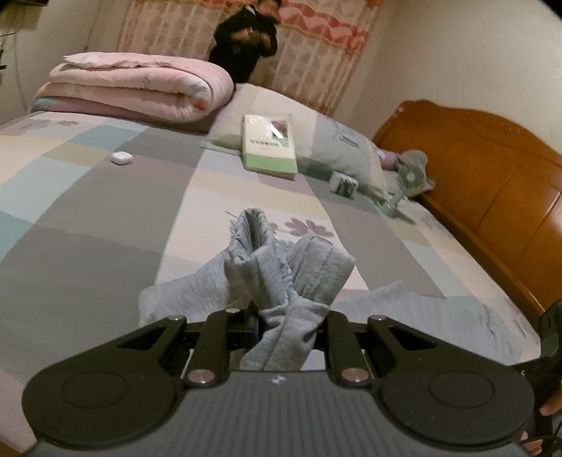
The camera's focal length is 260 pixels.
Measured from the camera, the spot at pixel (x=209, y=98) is 81.7 cm away.
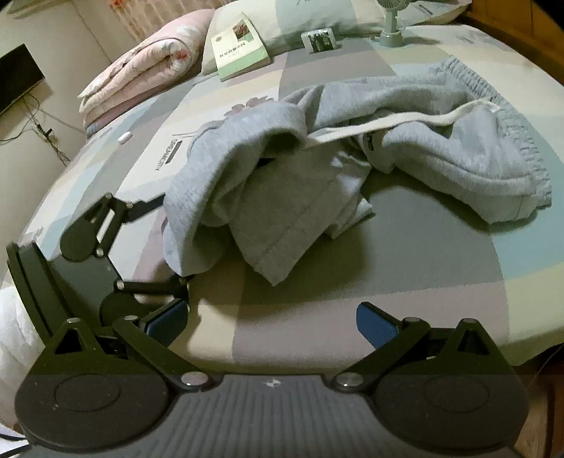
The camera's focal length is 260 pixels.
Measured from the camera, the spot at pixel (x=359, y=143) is 24.4 cm away.
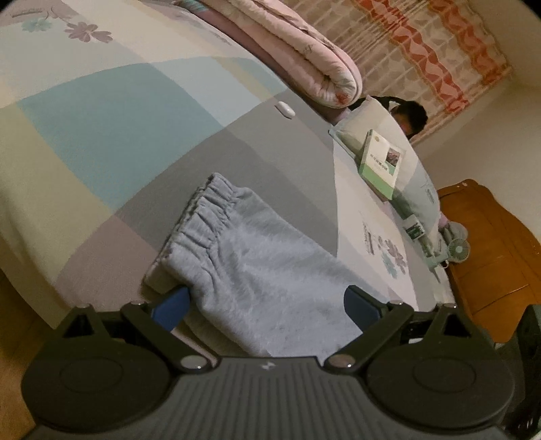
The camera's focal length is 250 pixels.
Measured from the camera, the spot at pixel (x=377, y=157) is 83.0 cm away.
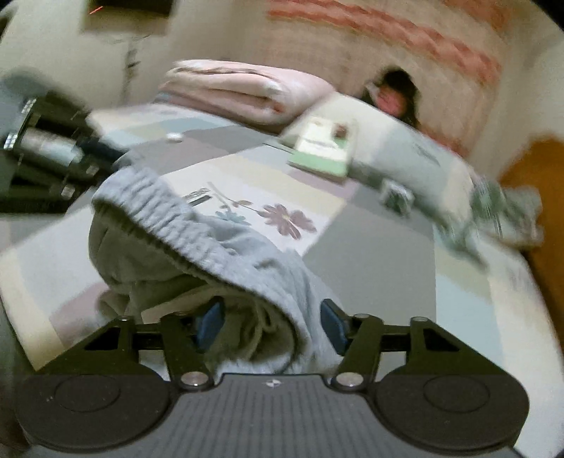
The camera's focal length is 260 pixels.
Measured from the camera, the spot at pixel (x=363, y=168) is 72.6 cm away.
